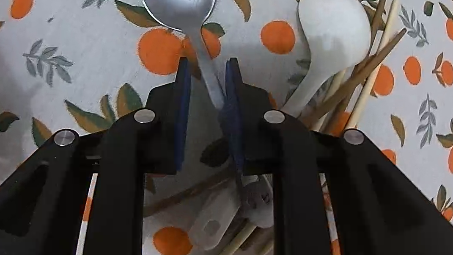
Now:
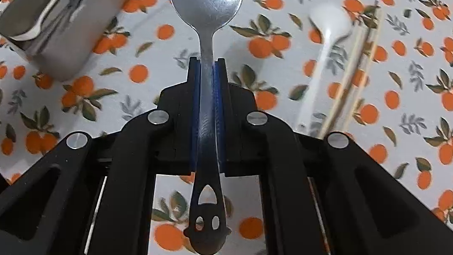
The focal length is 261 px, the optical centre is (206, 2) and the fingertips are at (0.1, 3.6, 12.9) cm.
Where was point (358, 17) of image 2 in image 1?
[356, 4]
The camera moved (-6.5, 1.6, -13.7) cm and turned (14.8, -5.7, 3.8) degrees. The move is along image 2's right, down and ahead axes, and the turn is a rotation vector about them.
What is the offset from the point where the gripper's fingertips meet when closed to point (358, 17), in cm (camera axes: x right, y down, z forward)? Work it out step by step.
Same point in image 1: (356, 4)
Lens distortion: significant, but it mostly cancels in the depth
With the camera's turn undone = (356, 4) rotated by (-14.8, 5.7, -3.8) degrees = (401, 63)
Disparity in y = 63 − 17 = 46 px
Pixels from centre = 63 − 2 = 61 px
Depth = (focal length × move down − pixels from centre × move ahead) ÷ disparity = (261 × 1.6 − 61 × (-13.7)) ÷ 46 = (417.6 − (-835.7)) ÷ 46 = 1253.3 ÷ 46 = 27.2 cm
Right of the camera ≈ 18.0 cm
Down from the camera ≈ 1.7 cm
From the fingertips = (right, down, depth) − fingertips = (18.0, 1.7, 27.2) − (0.1, 3.6, 12.9) = (17.9, -1.9, 14.3) cm
Would the fingertips close on that exact spot? no
